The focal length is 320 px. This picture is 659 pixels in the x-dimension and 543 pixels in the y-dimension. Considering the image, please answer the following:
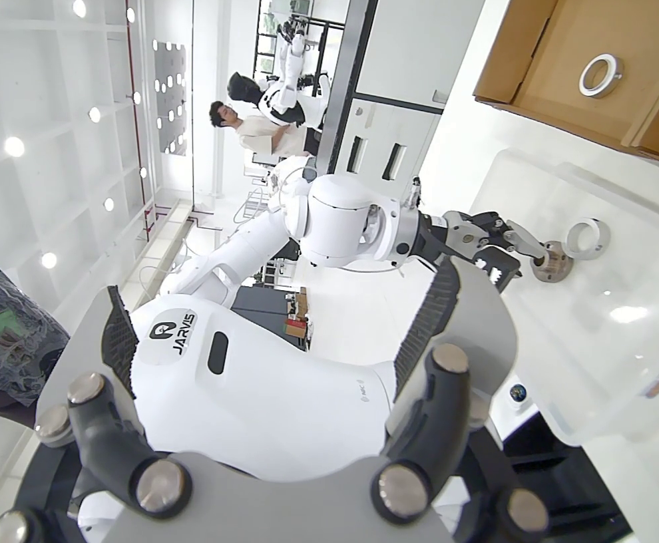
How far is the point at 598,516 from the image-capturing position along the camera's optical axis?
69.0 centimetres

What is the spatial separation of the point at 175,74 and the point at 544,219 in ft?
22.385

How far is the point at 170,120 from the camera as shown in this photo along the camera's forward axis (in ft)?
18.931

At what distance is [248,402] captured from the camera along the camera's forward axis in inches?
15.20

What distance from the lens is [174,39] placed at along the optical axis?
5.152 m

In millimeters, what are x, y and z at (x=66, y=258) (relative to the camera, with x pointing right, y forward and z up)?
(-3782, 4066, 182)

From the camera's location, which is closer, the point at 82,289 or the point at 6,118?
the point at 6,118

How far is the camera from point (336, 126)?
40.19 inches

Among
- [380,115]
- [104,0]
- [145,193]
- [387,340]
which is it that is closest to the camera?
[380,115]

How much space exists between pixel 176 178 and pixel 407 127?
6.474 metres

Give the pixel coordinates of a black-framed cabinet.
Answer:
[403, 63]

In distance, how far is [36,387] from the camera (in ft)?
1.164

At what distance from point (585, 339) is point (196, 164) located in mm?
6911

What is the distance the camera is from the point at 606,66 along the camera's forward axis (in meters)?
0.405

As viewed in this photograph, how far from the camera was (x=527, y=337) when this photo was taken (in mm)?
477

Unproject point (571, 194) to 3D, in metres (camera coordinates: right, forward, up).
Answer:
(0.314, 0.446, 0.100)

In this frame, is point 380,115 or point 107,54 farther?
point 107,54

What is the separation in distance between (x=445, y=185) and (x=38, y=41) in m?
5.028
